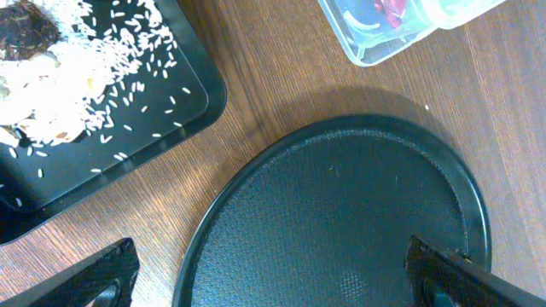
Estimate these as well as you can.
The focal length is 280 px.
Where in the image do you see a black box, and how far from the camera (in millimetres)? (184, 101), 227mm
